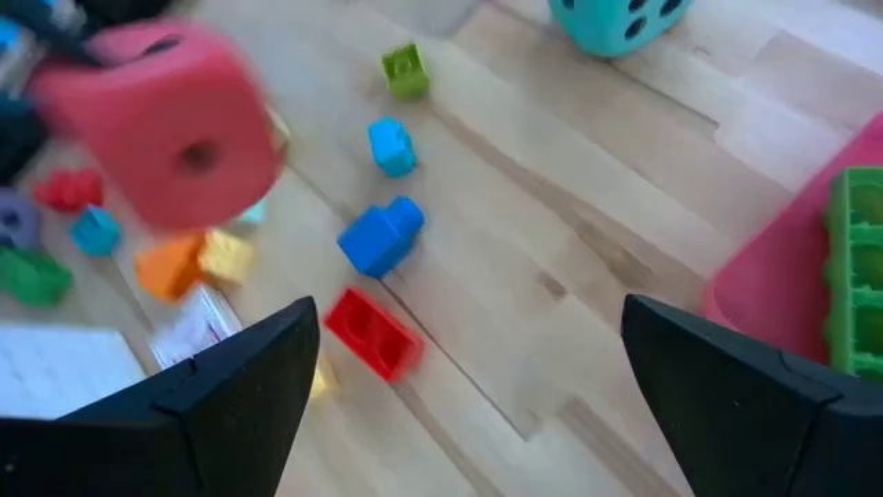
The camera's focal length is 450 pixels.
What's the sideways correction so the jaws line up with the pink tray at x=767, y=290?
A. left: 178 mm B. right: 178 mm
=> B
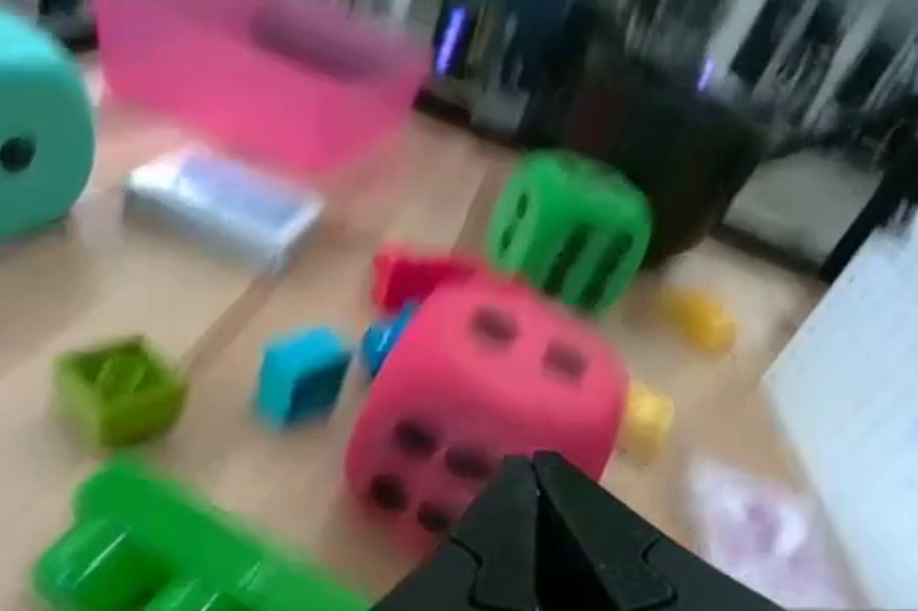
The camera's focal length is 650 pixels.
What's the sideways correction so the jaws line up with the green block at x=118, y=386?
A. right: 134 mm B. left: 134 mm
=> B
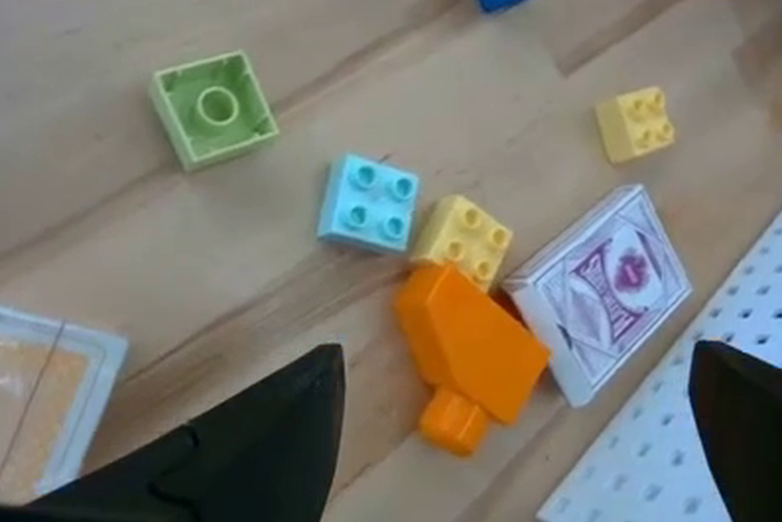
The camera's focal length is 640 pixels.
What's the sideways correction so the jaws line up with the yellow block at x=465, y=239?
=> left: 10 mm
